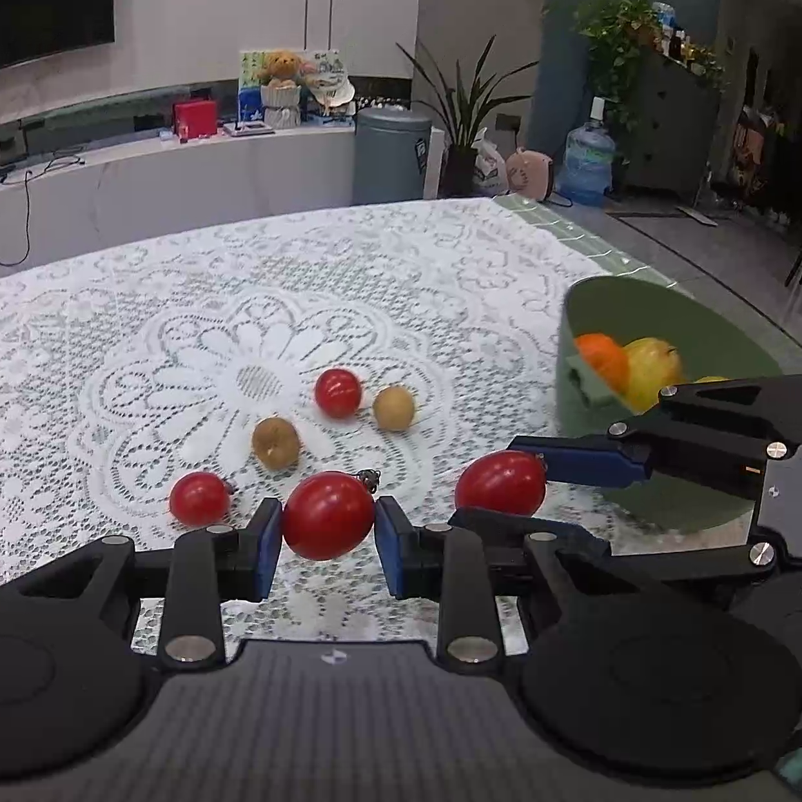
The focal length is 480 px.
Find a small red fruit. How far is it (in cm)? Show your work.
Location: (339, 390)
Endpoints: (334, 418), (341, 369)
Apparent size = sqrt((341 - 334)^2 + (418 - 369)^2) = 49 px
Real size ≈ 3.0 cm
Distance from the camera = focal length * real size / apparent size = 480 * 3.0 / 49 = 29.4 cm
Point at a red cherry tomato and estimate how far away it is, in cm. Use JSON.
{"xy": [508, 480], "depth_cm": 16.0}
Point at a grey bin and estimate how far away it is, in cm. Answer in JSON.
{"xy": [393, 140], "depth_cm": 136.8}
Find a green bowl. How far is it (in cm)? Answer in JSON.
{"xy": [622, 308], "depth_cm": 30.7}
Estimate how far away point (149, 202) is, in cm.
137.4
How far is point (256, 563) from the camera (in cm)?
10.6
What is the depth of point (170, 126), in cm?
149.6
